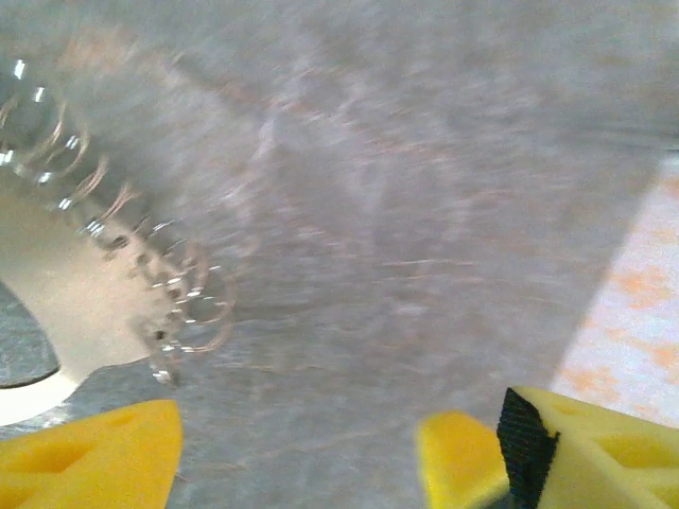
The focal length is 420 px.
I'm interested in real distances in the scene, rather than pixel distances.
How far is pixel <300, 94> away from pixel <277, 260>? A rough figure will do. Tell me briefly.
Just about 0.07 m.
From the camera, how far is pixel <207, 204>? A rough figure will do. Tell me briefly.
Around 0.16 m.
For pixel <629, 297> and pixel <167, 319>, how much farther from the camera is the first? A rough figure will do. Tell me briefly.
It's 0.37 m deeper.
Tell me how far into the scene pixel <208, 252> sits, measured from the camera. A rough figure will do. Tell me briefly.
Somewhere near 0.16 m.
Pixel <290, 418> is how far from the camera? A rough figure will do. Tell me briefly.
I'd say 0.22 m.
